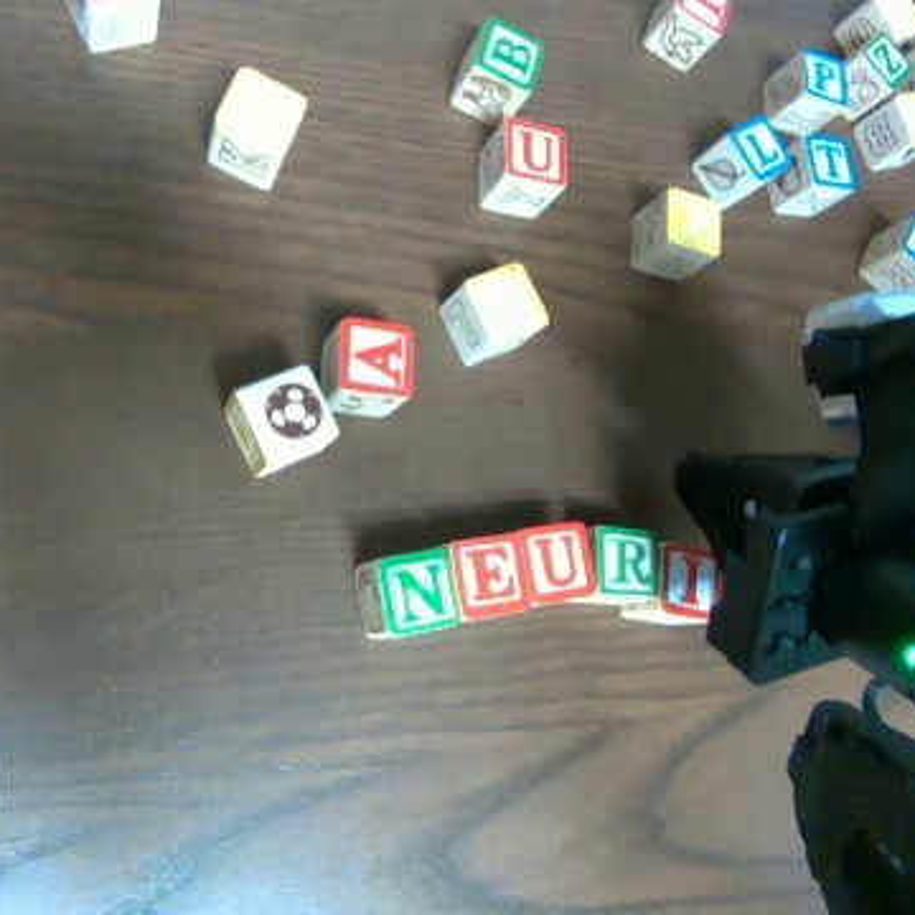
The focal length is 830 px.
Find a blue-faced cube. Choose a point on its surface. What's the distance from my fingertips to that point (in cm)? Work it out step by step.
Where the fingertips would meet: at (379, 751), depth ≈ 9.5 cm
Blue-faced cube: at (745, 161), depth ≈ 41.2 cm
Ahead = object depth − fingertip depth = 41.2 − 9.5 = 31.7 cm
Right of the fingertips ≈ 18.1 cm
Down from the fingertips ≈ -18.4 cm
Total distance = √(ahead² + right² + down²) = √(31.7² + 18.1² + (-18.4)²) = 40.9 cm
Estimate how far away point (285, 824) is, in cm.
30.0
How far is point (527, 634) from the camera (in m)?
0.348
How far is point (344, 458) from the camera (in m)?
0.338
